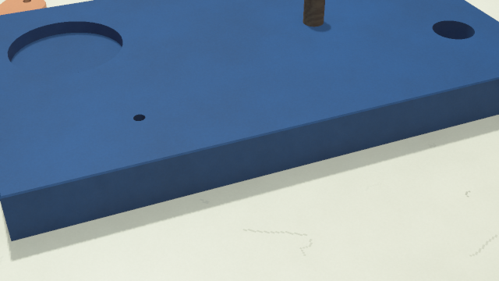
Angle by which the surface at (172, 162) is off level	90°
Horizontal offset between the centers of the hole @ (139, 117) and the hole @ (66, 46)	6.1 centimetres
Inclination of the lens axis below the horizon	36°
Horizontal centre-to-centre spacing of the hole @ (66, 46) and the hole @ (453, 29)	15.6 centimetres
